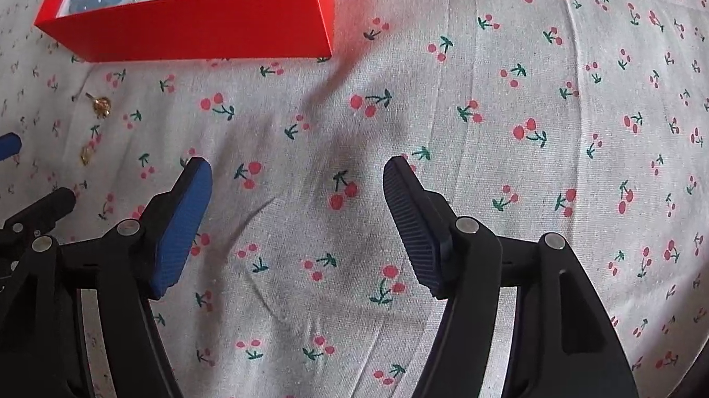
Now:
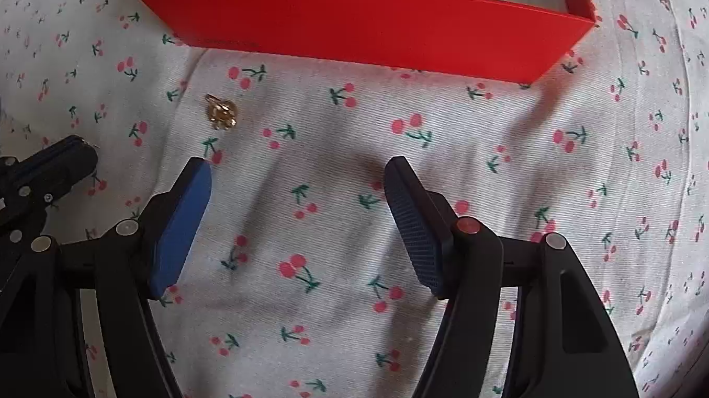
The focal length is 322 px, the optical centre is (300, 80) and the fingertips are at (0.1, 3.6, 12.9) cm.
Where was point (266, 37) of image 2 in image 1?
[122, 49]
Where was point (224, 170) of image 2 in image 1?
[101, 147]
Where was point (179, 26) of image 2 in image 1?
[74, 48]
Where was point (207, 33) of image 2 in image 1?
[91, 51]
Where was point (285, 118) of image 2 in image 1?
[135, 106]
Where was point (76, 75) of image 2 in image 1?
[23, 93]
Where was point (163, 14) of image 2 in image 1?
[63, 41]
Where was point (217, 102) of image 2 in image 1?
[98, 99]
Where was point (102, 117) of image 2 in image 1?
[37, 120]
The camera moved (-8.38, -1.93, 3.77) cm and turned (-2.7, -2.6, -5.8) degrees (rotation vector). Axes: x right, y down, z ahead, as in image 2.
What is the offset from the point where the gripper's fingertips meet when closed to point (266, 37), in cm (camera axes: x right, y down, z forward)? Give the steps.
Match in image 1: (122, 49)
Lens distortion: too large to triangulate
Depth by eye ≈ 13.7 cm
Right of the camera = (x - centre x) · depth / focal length = (266 - 300) · 13.7 / 322 = -1.4 cm
Down from the camera = (y - centre y) · depth / focal length = (37 - 80) · 13.7 / 322 = -1.8 cm
Offset = (right, down, depth) - fingertips = (-1.4, -1.8, 13.7) - (0.1, 3.6, 12.9) = (-1.5, -5.4, 0.8) cm
Between the fingers? no
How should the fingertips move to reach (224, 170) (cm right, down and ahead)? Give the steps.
Match in image 1: (101, 147)
Lens distortion: too large to triangulate
Depth by eye ≈ 13.9 cm
Right of the camera ≈ -3.4 cm
Down from the camera ≈ 4.1 cm
Offset = (right, down, depth) - fingertips = (-3.4, 4.1, 13.9) - (0.1, 3.6, 12.9) = (-3.5, 0.5, 1.0) cm
Between the fingers? maybe
